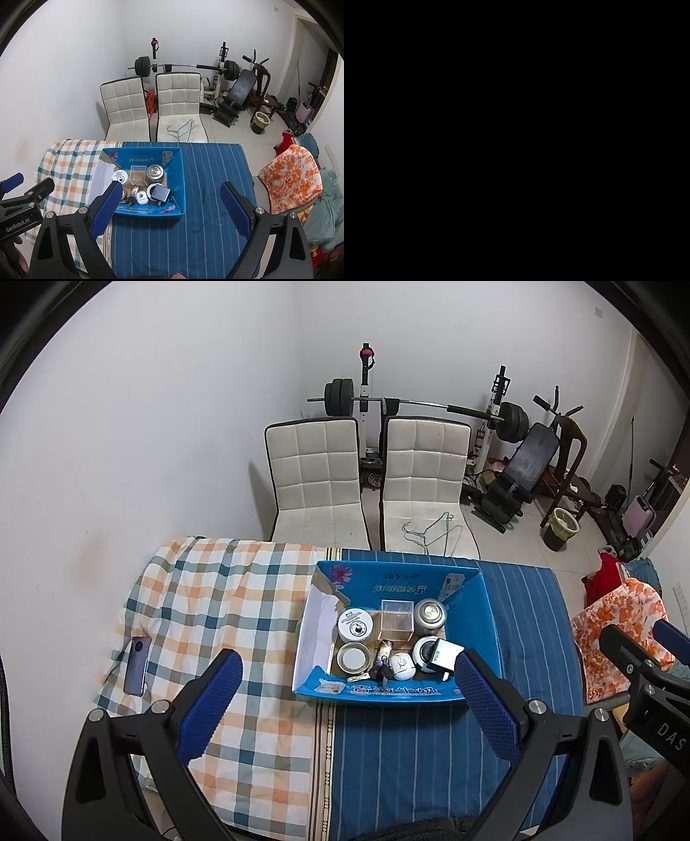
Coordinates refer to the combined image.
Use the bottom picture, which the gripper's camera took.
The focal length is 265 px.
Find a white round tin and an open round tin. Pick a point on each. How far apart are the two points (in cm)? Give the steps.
White round tin: at (355, 624), depth ≈ 50.5 cm
Open round tin: at (353, 656), depth ≈ 48.2 cm
Offset in the image plane ≈ 5.9 cm
Depth offset = 50.5 - 48.2 = 2.3 cm
Straight-line distance = √(offset in the image plane² + depth offset²) = √(5.9² + 2.3²) = 6.3 cm
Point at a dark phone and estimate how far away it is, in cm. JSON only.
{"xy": [138, 665], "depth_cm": 46.7}
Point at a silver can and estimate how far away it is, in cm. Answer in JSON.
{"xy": [429, 614], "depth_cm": 49.2}
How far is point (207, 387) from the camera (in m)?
0.667
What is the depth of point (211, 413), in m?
0.743
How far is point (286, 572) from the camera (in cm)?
62.9
